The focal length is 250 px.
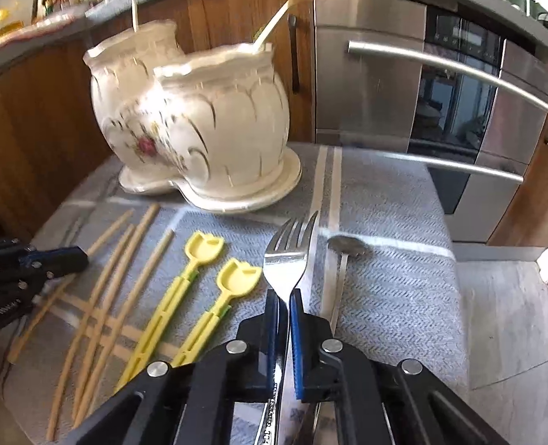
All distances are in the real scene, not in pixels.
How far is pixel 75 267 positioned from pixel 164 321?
10.1 cm

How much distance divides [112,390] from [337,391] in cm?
13.1

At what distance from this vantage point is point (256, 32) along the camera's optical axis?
349 millimetres

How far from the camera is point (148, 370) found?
6.1cm

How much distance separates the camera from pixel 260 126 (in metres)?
0.144

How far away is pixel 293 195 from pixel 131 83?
0.158m

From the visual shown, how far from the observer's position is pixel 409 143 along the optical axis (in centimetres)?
46.1

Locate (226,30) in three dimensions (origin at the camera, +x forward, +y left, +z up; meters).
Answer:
(0.350, 0.087, 0.345)

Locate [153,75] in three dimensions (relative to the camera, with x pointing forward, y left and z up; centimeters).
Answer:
(14.4, 8.6, 10.6)

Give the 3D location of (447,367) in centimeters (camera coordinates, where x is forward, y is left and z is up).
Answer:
(9.6, -9.4, -7.8)

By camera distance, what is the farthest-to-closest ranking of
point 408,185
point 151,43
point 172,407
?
point 408,185 > point 151,43 > point 172,407

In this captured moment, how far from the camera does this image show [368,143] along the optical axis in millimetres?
481

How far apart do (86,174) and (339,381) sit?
59.3 cm

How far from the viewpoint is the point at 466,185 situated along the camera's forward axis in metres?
0.493

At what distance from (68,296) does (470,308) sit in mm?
910

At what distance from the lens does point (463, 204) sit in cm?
53.4

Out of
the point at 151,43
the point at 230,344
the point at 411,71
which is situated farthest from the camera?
the point at 411,71

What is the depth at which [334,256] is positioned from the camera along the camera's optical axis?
0.525 ft

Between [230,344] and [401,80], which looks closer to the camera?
[230,344]

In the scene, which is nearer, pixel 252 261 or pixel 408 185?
pixel 252 261

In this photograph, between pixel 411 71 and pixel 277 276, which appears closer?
pixel 277 276

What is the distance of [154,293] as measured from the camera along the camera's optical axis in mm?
151

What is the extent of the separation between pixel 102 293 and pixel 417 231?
24.1cm
